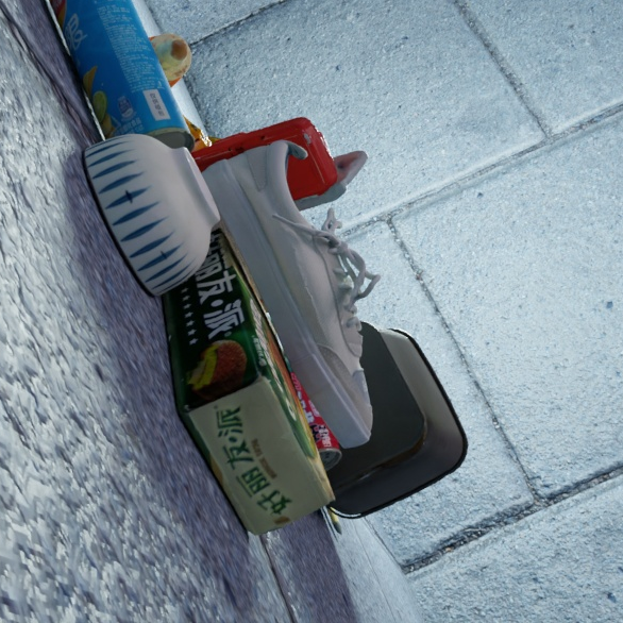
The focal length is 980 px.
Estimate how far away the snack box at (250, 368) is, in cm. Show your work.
Endpoints: (213, 232), (318, 510)
True size ≈ 21.4 cm
Size in the image = √((318 − 213)² + (510 − 232)²) = 297 px
Depth = focal length × true size ÷ size in the image = 980 × 21.4 ÷ 297 = 70.6 cm
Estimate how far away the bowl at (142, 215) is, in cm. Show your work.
Endpoints: (115, 136), (187, 280)
True size ≈ 11.3 cm
Size in the image = √((187 − 115)² + (280 − 136)²) = 161 px
Depth = focal length × true size ÷ size in the image = 980 × 11.3 ÷ 161 = 68.8 cm
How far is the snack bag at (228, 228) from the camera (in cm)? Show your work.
Endpoints: (228, 157), (267, 314)
True size ≈ 19.5 cm
Size in the image = √((267 − 228)² + (314 − 157)²) = 162 px
Depth = focal length × true size ÷ size in the image = 980 × 19.5 ÷ 162 = 118.0 cm
